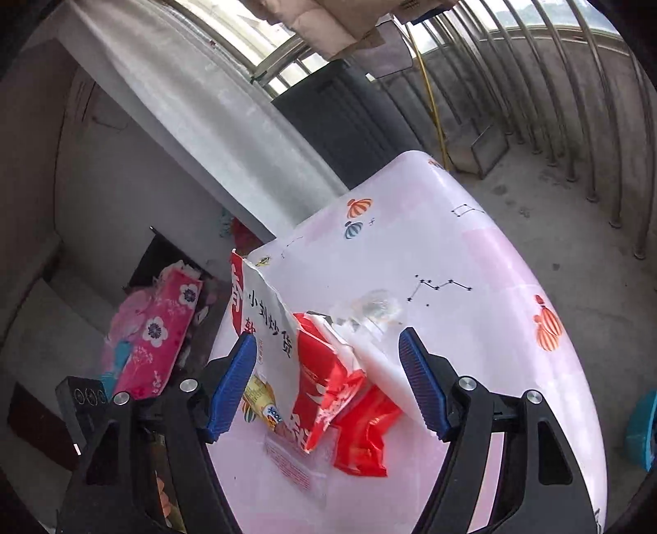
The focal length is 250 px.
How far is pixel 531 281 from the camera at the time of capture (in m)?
0.183

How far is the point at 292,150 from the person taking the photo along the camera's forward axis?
869 millimetres

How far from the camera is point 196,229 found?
1941 millimetres

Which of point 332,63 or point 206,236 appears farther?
point 206,236

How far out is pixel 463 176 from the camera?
3.497 ft

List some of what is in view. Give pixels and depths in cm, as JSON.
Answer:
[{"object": "red foil packet", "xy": [366, 436], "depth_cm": 17.6}]

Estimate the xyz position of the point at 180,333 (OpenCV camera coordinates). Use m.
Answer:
(-1.256, 0.530, 1.860)

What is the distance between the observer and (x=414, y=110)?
47.59 inches

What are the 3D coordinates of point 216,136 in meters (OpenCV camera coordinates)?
(-0.408, -0.492, 0.766)

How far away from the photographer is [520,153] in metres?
0.868

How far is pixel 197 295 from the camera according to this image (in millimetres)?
2126

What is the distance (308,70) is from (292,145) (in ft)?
2.421

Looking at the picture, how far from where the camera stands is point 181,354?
188.0 centimetres

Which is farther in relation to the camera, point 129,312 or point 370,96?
point 129,312

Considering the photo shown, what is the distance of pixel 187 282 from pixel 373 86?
2134mm

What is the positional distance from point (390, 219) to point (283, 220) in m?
0.626

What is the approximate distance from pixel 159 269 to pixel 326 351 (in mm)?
2633

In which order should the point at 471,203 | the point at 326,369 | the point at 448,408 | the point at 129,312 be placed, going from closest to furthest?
1. the point at 448,408
2. the point at 326,369
3. the point at 471,203
4. the point at 129,312
